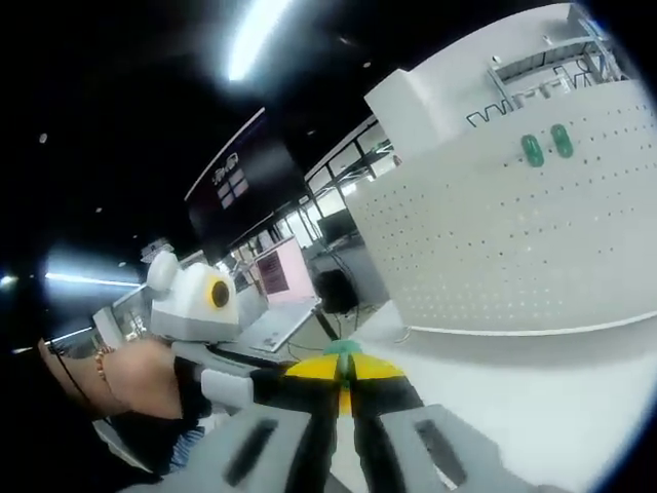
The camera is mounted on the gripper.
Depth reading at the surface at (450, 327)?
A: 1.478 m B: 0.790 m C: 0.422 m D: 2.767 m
C: 0.422 m
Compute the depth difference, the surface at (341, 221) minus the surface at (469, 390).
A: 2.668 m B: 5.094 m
A: 2.668 m
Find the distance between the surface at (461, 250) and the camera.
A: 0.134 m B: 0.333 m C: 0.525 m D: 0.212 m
B: 0.333 m
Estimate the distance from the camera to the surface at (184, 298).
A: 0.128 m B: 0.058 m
A: 0.128 m
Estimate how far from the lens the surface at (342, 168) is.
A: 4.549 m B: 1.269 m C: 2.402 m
A: 4.549 m
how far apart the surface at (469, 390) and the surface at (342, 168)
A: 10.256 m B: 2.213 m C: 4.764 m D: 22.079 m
C: 4.764 m
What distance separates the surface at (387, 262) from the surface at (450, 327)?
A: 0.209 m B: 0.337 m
A: 0.209 m
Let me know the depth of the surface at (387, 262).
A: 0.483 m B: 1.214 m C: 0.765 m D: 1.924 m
A: 0.483 m
